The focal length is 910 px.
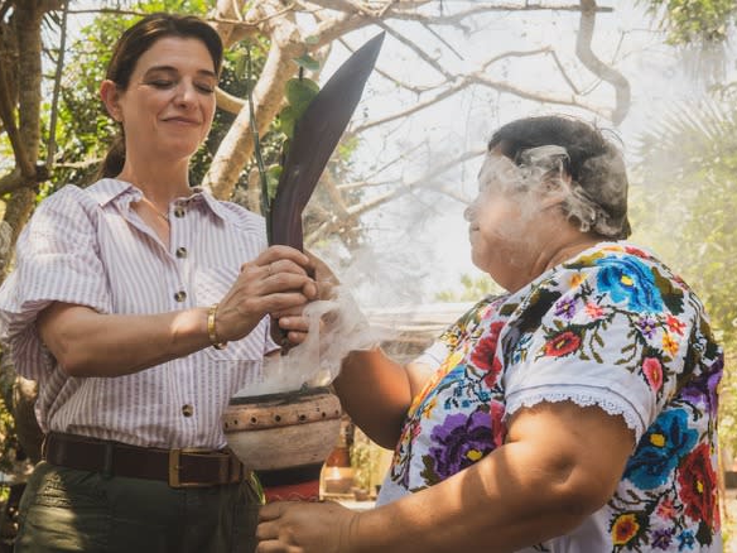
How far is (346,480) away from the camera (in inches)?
538

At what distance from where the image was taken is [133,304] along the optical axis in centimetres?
193

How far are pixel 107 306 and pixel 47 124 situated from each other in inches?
395

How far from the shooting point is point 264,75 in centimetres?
504

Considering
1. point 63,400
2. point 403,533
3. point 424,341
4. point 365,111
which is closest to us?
point 403,533

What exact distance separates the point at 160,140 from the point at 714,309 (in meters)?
5.27

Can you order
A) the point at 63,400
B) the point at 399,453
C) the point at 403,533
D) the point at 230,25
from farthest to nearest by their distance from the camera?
the point at 230,25 → the point at 63,400 → the point at 399,453 → the point at 403,533

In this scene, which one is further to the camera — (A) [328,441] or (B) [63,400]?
(B) [63,400]

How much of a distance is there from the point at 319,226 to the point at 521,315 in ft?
3.39

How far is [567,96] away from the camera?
5138mm

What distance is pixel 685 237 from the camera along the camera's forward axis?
6.74 metres

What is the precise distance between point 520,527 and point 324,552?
0.98 ft

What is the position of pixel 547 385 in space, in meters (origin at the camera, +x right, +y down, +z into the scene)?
(0.26, 0.16, 1.30)

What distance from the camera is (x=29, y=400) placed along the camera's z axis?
391cm

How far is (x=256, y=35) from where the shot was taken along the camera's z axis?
6.23 m

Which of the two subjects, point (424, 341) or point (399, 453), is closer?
point (399, 453)

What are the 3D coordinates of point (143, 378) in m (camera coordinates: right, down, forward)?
(-0.48, 0.21, 1.92)

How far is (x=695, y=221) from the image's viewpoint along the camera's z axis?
6.48 meters

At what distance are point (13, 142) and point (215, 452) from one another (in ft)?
8.69

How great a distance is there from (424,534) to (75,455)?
92 centimetres

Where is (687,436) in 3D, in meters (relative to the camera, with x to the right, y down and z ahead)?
(0.50, 0.25, 1.44)

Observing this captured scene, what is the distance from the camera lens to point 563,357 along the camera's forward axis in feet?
4.34

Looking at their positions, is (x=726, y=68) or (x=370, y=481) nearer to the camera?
(x=726, y=68)
